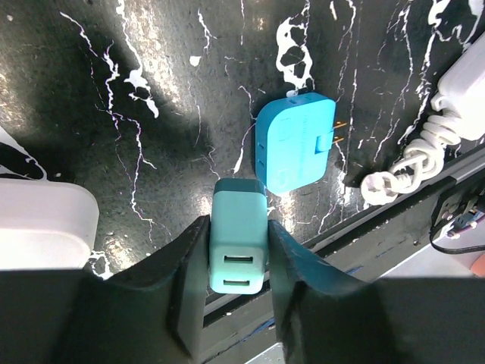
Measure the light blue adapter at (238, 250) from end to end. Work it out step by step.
True span ≈ 5.6 cm
Opposite edges: (238, 179), (238, 293)
Span in the image = 293 - 179 = 114 px
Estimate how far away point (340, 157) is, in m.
0.251
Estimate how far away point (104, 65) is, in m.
0.136
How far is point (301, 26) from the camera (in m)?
0.171
